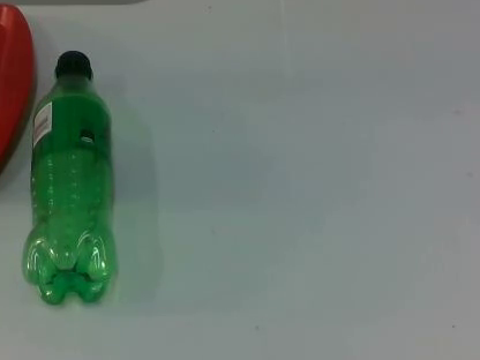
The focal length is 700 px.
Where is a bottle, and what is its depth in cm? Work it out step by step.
Location: (70, 247)
Endpoints: (31, 178), (112, 175)
Apparent size = √((112 - 31)² + (178 - 175)²) = 81 px
True size ≈ 5.7 cm
Depth = focal length · true size / apparent size = 700 · 5.7 / 81 = 49.3 cm
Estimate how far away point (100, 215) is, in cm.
47.8
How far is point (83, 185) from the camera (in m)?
0.481
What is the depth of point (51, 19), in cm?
70.6
